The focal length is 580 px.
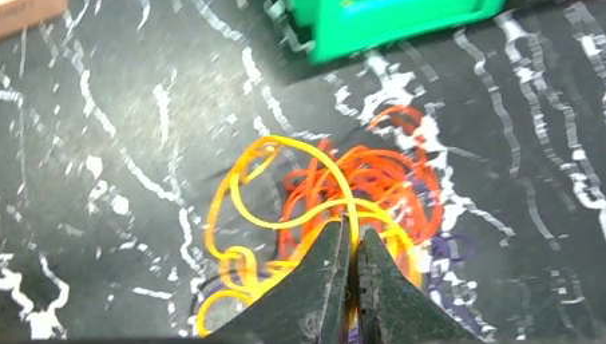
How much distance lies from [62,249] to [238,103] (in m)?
0.109

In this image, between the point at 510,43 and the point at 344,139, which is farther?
the point at 510,43

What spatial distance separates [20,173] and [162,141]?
0.208 ft

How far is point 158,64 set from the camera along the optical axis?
295mm

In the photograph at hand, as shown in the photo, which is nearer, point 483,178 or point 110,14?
point 110,14

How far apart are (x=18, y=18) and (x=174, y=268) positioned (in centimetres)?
13.2

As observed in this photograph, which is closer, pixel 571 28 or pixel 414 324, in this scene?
pixel 414 324

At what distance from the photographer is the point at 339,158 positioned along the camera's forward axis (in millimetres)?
323

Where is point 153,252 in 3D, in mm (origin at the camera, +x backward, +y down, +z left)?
(-289, 39, 72)

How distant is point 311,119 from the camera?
1.048ft

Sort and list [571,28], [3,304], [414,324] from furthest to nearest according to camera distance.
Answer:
1. [571,28]
2. [3,304]
3. [414,324]

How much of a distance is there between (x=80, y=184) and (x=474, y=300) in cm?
23.1

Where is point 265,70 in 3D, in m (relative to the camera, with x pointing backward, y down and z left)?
(-0.313, -0.054, 0.019)

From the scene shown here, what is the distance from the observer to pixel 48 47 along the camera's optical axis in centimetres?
27.9

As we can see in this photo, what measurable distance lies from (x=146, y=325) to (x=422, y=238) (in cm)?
15.7

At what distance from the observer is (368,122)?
0.331 metres

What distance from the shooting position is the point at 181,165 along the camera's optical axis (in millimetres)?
296

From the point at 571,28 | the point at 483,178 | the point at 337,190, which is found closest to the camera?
the point at 337,190

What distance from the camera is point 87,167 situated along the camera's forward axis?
282 mm

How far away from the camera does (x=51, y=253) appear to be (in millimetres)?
275

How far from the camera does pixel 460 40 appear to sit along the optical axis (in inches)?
13.99

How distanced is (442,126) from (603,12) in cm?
16.8

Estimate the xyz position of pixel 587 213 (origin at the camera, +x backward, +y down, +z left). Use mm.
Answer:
(-382, 29, -197)
